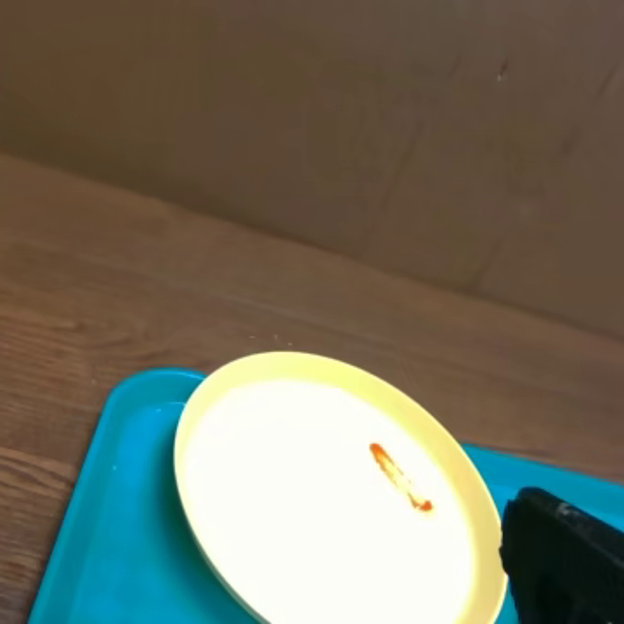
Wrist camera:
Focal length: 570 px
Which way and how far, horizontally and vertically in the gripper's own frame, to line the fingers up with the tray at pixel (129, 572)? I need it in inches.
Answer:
Go 1.8 in left and 5.7 in down.
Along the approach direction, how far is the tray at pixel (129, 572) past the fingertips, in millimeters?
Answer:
105 mm or so.
